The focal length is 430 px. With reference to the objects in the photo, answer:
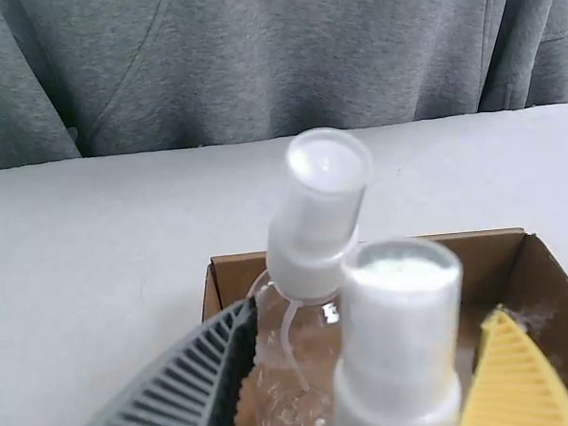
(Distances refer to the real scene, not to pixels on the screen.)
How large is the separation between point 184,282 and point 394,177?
180 millimetres

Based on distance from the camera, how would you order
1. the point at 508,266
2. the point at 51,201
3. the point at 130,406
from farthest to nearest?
the point at 51,201
the point at 508,266
the point at 130,406

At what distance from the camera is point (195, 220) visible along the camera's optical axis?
1.049 feet

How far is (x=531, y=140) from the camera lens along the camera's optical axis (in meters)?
0.37

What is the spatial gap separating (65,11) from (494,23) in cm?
35.4

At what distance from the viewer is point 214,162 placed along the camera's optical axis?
37.7cm

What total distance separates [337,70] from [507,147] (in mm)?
159

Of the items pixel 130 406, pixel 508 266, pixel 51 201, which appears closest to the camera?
pixel 130 406

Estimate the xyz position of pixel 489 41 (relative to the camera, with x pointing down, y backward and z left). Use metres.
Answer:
(-0.152, -0.386, -0.183)

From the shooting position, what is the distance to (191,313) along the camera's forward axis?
25.5cm

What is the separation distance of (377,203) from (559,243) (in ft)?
0.39

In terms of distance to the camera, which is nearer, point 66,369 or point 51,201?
point 66,369

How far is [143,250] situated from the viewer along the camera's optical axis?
298 mm

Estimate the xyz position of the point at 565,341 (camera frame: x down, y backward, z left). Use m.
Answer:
(0.056, -0.187, -0.123)

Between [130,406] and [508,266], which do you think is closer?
[130,406]

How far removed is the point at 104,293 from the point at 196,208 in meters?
0.09

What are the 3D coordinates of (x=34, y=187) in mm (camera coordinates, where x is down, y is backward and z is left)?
(-21, -361, 205)

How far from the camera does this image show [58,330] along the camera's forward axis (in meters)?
0.25

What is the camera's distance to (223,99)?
387 mm

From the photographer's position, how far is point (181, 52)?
1.189 ft

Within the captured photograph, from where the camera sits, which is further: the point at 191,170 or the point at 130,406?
the point at 191,170

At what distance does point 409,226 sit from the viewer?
0.30m

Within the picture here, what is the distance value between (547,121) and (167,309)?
14.29 inches
